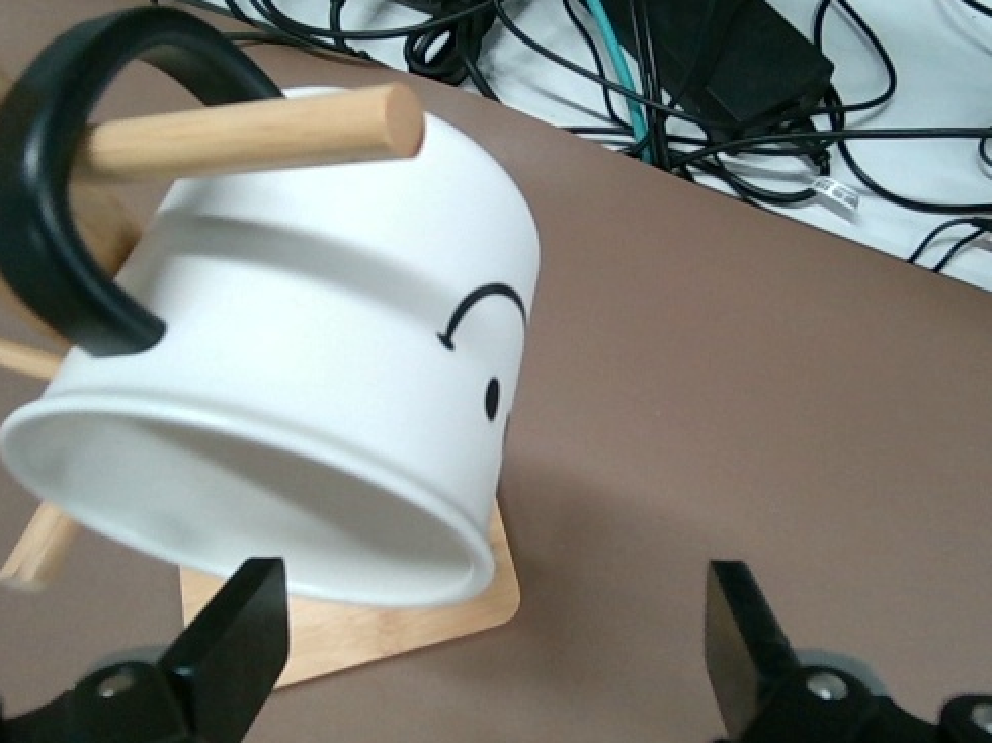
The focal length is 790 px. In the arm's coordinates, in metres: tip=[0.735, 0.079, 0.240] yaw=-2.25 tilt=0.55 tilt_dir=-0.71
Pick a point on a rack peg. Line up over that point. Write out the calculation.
Rack peg: at (256, 136)
Going straight down, the gripper lands at: (520, 659)
Error right in the image: about -0.029 m
Error up in the image: about 0.054 m
Image right, in the arm's axes = (cos(yaw), sin(yaw)) = (cos(-2.25), sin(-2.25)) = (-0.628, -0.778)
Image up, in the arm's axes = (-sin(yaw), cos(yaw)) = (0.778, -0.628)
Move = error right * image right + error up * image up = -0.029 * (-0.628, -0.778) + 0.054 * (0.778, -0.628) = (0.060, -0.011) m
New position = tip + move = (0.735, 0.079) + (0.060, -0.011) = (0.795, 0.068) m
Length of the move = sqrt(0.060^2 + (-0.011)^2) = 0.061 m
Already lined up (within 0.02 m)? 0.061 >= 0.02, so no
